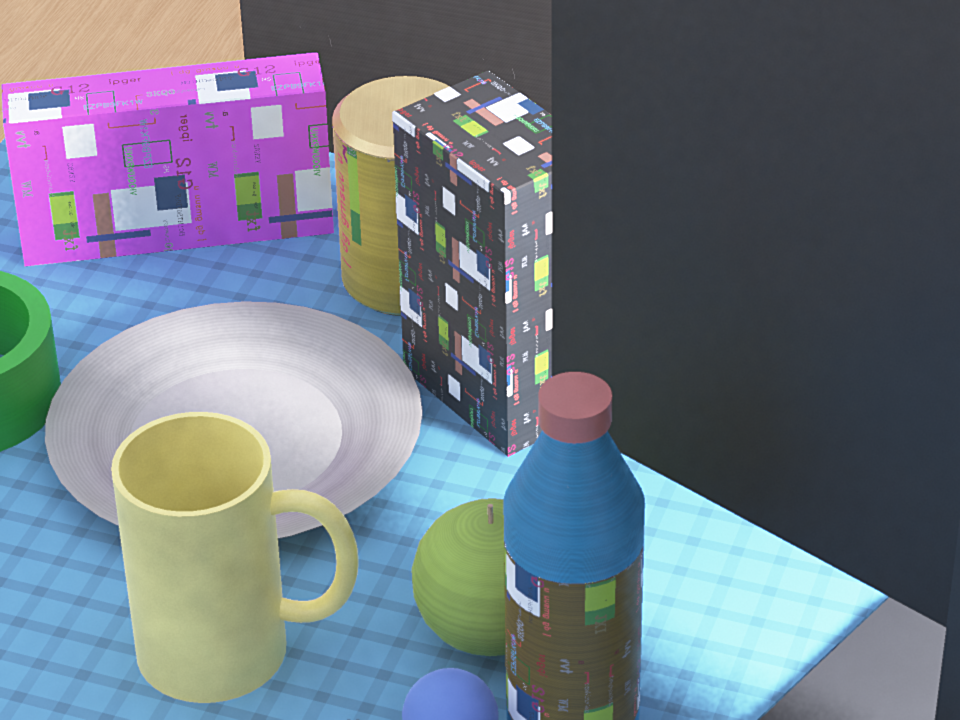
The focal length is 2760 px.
<question>Does the gap between the lens and the mug near <213, 556> exceed 9 feet? True or false?</question>
<answer>False</answer>
<question>Camera distance of the box near <477, 253>? Tell me briefly.</question>
<answer>4.4 feet from the camera.</answer>
<question>depth from camera for the point at <586, 18>
Tell me briefly.</question>
<answer>I'd say 3.7 feet.</answer>
<question>Say how much deeper the point at <32, 327> sits than the bottle near <573, 564>. Tell me briefly.</question>
<answer>The point at <32, 327> is 0.8 feet farther back.</answer>
